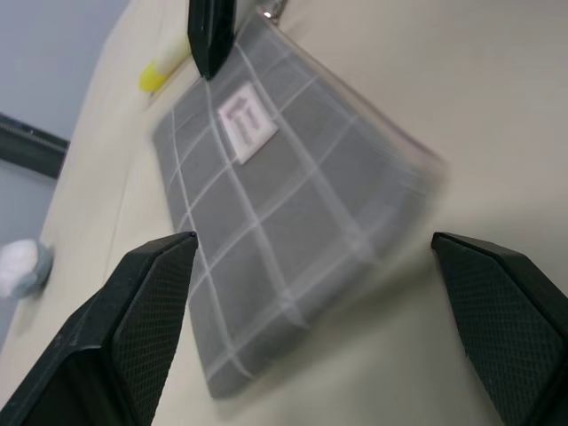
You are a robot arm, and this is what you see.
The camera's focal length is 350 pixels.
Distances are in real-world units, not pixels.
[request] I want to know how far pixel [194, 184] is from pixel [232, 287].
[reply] ~7.8 centimetres.
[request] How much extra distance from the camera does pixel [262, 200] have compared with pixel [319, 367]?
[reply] ~4.1 centimetres.
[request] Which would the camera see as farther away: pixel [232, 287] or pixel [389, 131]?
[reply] Pixel [232, 287].
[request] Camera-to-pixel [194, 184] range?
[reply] ~20.1 centimetres.
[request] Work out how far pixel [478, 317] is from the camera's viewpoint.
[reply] ~7.8 centimetres.
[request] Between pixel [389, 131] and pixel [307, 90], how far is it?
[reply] ~5.7 centimetres.
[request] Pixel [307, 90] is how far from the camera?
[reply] ~16.2 centimetres.
